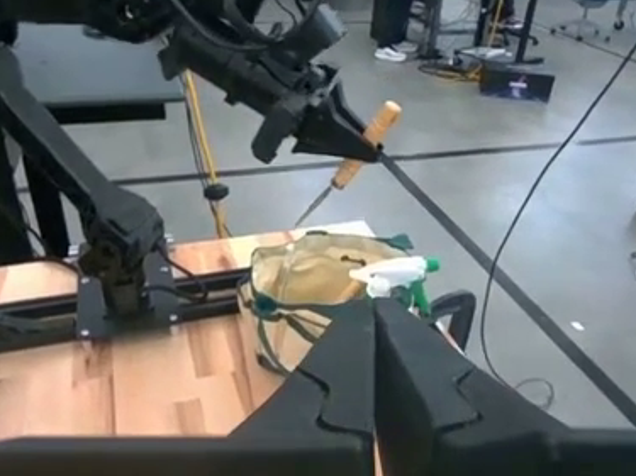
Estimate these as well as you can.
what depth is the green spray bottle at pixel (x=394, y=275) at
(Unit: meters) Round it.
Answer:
0.6
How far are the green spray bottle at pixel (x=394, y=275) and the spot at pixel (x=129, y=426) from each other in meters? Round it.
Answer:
0.3
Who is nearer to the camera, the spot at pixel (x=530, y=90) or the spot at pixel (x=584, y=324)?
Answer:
spot at pixel (x=584, y=324)
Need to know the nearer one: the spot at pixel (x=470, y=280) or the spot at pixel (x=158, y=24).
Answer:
spot at pixel (x=158, y=24)
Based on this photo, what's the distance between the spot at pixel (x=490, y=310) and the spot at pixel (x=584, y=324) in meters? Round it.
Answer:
0.4
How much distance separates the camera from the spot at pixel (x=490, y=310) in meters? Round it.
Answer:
2.1
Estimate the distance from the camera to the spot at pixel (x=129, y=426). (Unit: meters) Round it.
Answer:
0.6
